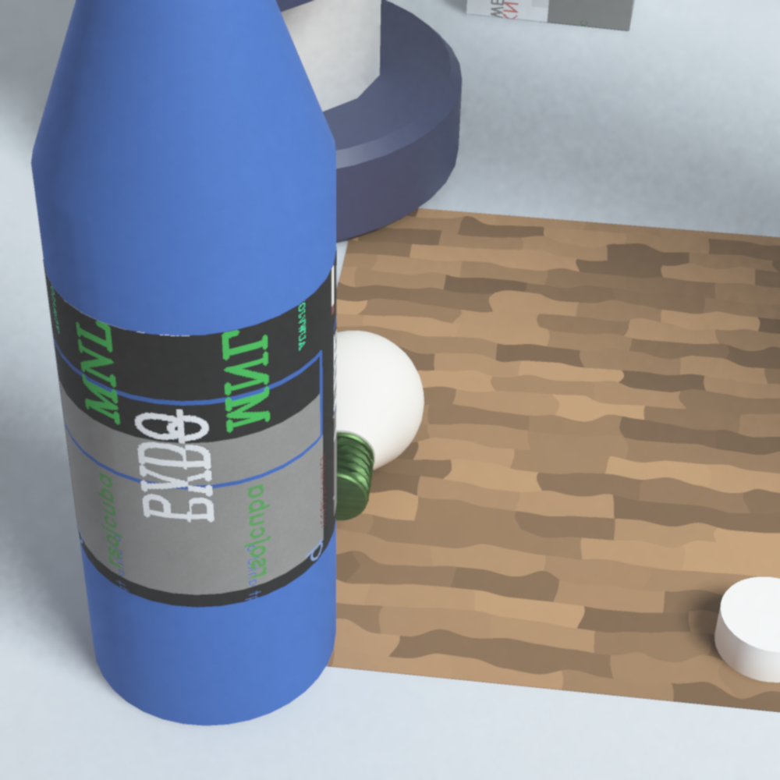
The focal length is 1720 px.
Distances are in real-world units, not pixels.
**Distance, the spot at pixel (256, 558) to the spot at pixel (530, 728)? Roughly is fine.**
Somewhere around 8 centimeters.

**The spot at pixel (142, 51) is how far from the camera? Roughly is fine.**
31 centimeters or so.

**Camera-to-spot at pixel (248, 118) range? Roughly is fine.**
Its depth is about 31 centimeters.

